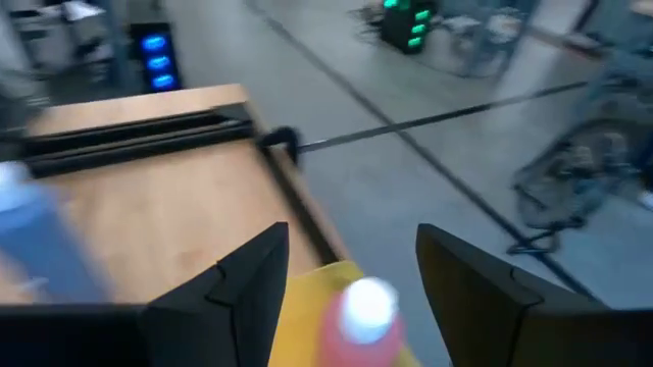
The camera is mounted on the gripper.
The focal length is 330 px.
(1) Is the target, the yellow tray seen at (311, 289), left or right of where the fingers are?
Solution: left
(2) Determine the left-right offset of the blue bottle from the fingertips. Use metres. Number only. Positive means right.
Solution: -0.217
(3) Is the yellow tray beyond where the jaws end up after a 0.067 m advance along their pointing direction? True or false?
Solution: true
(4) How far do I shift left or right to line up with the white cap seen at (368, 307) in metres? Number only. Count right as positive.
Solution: +0.012
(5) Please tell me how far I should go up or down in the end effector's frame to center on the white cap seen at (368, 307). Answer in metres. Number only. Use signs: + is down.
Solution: +0.068
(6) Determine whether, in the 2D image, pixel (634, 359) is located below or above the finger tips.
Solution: below
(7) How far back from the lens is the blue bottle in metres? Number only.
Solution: 0.237
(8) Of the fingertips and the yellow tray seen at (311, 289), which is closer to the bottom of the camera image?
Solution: the yellow tray seen at (311, 289)
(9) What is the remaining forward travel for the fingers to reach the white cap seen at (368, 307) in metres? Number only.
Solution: 0.044
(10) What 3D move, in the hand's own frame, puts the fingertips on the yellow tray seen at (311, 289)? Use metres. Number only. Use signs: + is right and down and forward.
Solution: [-0.023, +0.144, +0.154]
